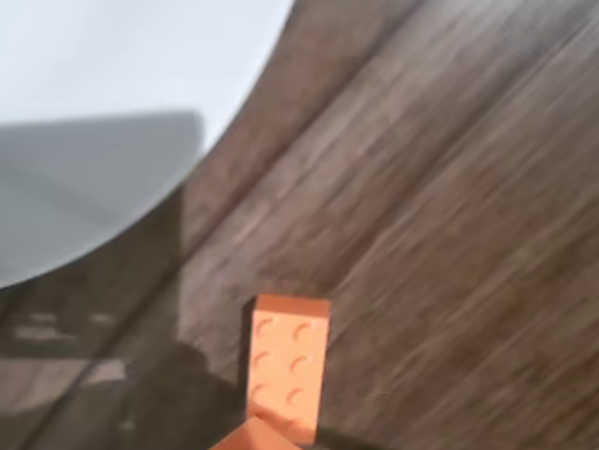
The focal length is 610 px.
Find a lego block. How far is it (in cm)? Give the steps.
Pixel: (289, 326)
Opposite edges: (250, 365), (323, 372)
Size in the image = sqrt((323 - 250)^2 + (372 - 365)^2) = 73 px
Physical size: about 1.6 cm
Depth = focal length * physical size / size in the image = 610 * 1.6 / 73 = 13.4 cm
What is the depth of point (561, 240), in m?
0.139
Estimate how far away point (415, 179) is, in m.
0.140
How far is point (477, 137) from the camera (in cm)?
13.5
